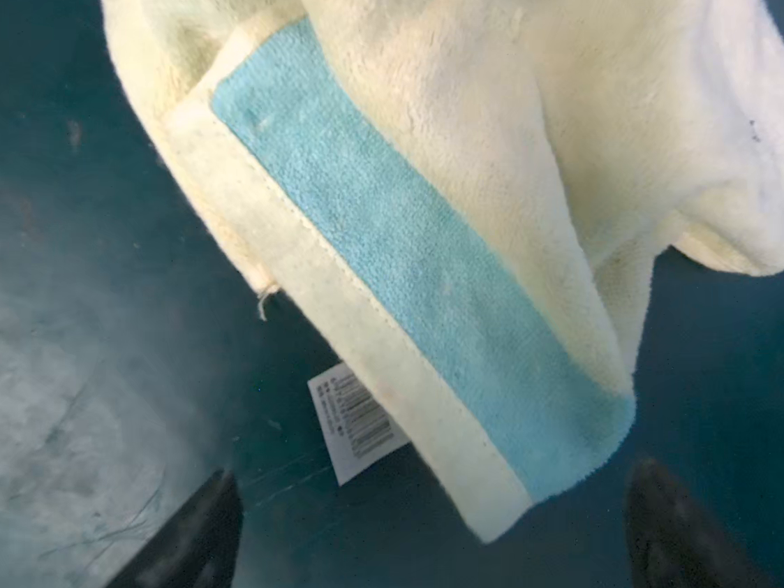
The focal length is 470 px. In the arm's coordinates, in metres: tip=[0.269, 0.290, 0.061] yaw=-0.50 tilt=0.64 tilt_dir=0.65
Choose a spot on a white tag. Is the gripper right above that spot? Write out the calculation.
White tag: pixel (362, 434)
Going straight down, the gripper lands at: (362, 428)
Offset right in the picture ~ 0.000 m
Offset up in the picture ~ -0.001 m
Picture right, in the arm's axes = (cos(yaw), sin(yaw)) = (cos(-0.50), sin(-0.50)) = (0.878, -0.479)
Picture up, in the arm's axes = (-sin(yaw), cos(yaw)) = (0.479, 0.878)
Move = offset right * picture right + offset up * picture up = 0.000 * (0.878, -0.479) + (-0.001) * (0.479, 0.878) = (0.000, -0.001) m
Target = tip + move = (0.269, 0.290) + (0.000, -0.001) = (0.269, 0.289) m
Length of the move = sqrt(0.000**2 + (-0.001)**2) = 0.001 m
Lined up (within 0.02 m)? 0.001 < 0.02, so yes
